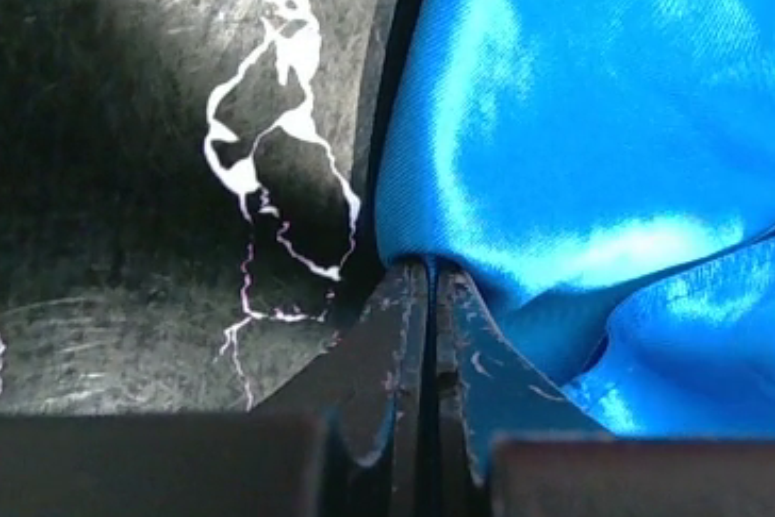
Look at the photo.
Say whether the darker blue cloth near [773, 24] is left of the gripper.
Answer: No
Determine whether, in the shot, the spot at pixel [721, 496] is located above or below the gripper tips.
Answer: Below
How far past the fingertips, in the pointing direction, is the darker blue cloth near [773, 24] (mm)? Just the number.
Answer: 56
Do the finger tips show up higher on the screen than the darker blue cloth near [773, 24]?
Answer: No
